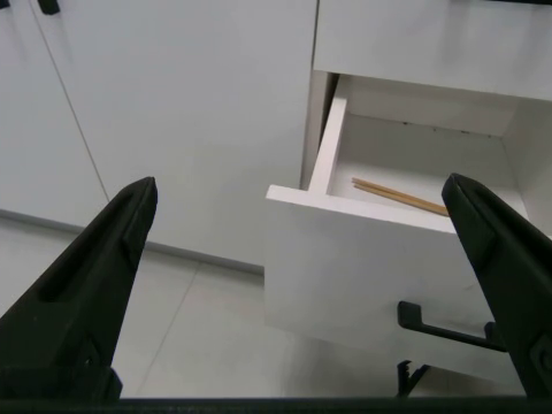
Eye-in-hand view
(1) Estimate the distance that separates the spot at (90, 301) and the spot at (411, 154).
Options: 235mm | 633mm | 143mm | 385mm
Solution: 633mm
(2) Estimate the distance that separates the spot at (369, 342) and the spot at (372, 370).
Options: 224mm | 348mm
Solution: 348mm
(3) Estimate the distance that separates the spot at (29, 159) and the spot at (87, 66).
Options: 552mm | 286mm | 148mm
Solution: 286mm
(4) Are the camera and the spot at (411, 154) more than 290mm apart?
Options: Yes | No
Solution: Yes
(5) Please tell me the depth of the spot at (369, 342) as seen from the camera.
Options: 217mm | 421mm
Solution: 421mm
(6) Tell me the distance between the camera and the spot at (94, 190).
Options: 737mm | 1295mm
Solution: 737mm
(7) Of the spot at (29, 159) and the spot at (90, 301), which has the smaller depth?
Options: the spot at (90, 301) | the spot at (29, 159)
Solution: the spot at (90, 301)
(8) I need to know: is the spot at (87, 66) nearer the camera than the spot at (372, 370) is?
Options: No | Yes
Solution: Yes
